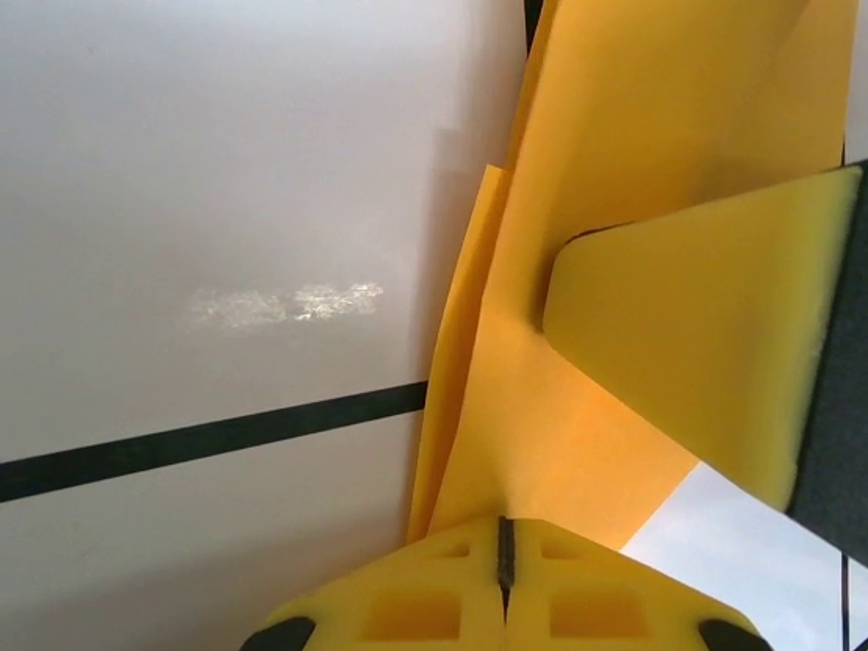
What about the orange-yellow paper sheet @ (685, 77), within 3.8 cm of the jaw tips?
a) No
b) Yes

a

